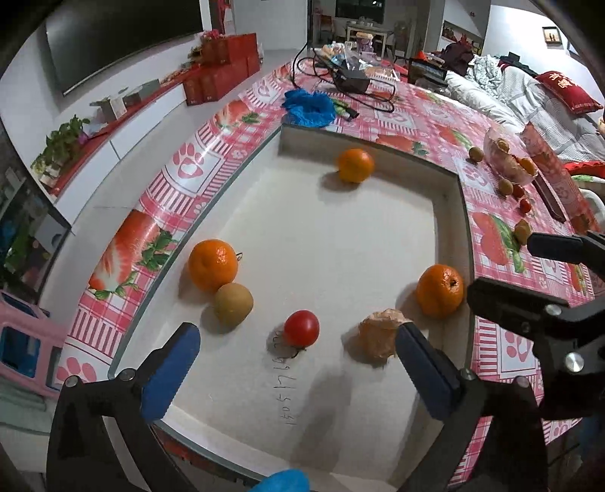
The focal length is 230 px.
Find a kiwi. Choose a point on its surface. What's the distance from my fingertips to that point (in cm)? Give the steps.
Where the fingertips would meet: at (296, 318), depth ≈ 13.1 cm
Kiwi: at (233, 304), depth ≈ 13.4 cm
Forward = object depth − fingertip depth = 13.4 − 13.1 = 0.3 cm
Right of the fingertips ≈ -3.7 cm
Down from the fingertips ≈ -0.7 cm
Straight-line distance = √(forward² + right² + down²) = √(0.3² + (-3.7)² + (-0.7)²) = 3.8 cm
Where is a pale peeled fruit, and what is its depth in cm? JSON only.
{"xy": [378, 337], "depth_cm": 12.5}
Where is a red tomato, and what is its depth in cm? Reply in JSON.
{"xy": [301, 327], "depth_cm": 12.8}
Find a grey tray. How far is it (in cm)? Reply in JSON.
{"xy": [450, 212], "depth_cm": 19.3}
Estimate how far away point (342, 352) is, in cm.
13.9
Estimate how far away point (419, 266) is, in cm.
17.2
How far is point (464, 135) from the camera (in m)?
0.32
